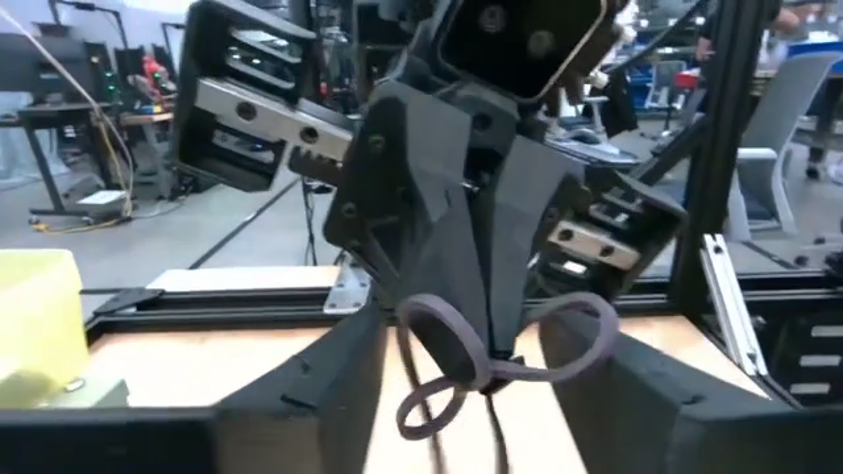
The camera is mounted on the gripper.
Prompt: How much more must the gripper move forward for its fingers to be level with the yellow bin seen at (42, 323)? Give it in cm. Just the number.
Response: 9.1

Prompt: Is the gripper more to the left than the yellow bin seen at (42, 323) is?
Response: no

